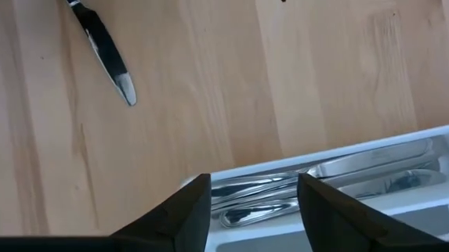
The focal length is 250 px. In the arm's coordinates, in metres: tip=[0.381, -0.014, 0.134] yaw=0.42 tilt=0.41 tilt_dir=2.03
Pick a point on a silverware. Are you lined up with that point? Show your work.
Silverware: pixel (99, 36)
Going straight down, the gripper lands at: (246, 169)
Gap right in the picture ~ -0.143 m
Gap up in the picture ~ 0.128 m
Picture right, in the arm's axes = (cos(yaw), sin(yaw)) = (cos(0.42), sin(0.42)) = (0.913, 0.408)
Picture up, in the arm's axes = (-sin(yaw), cos(yaw)) = (-0.408, 0.913)
Move = gap right * picture right + gap up * picture up = -0.143 * (0.913, 0.408) + 0.128 * (-0.408, 0.913) = (-0.183, 0.059) m
New position = tip + move = (0.381, -0.014) + (-0.183, 0.059) = (0.198, 0.045) m
Length of the move = sqrt((-0.183)**2 + 0.059**2) = 0.192 m
Lined up (within 0.02 m)? 0.192 >= 0.02, so no
